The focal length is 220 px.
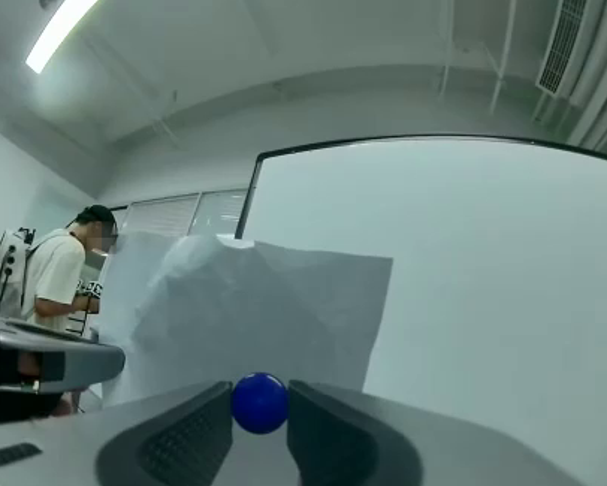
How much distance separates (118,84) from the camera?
164.2 centimetres

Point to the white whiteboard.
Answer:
(528, 283)

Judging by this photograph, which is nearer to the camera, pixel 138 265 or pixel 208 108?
pixel 138 265

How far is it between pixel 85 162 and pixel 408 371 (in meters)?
3.852

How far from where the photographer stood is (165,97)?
1.919 meters

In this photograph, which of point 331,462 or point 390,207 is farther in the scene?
point 390,207

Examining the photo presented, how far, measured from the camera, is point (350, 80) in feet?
6.153

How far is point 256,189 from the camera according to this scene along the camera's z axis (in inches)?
19.72

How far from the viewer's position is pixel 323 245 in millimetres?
388

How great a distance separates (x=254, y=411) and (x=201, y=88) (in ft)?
8.467

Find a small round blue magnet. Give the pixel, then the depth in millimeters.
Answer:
[260,403], 91 millimeters

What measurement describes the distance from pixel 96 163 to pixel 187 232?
2.324 m

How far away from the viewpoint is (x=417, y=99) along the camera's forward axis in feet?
5.836

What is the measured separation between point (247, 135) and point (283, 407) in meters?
2.278

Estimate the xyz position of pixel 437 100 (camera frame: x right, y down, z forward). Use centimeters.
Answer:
(118.8, -123.0, 173.6)

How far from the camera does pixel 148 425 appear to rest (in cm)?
4.2

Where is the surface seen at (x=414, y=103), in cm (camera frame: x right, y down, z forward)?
(97.8, -118.5, 176.4)

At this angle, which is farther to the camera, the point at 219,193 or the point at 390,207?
the point at 219,193

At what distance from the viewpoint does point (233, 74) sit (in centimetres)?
175.5
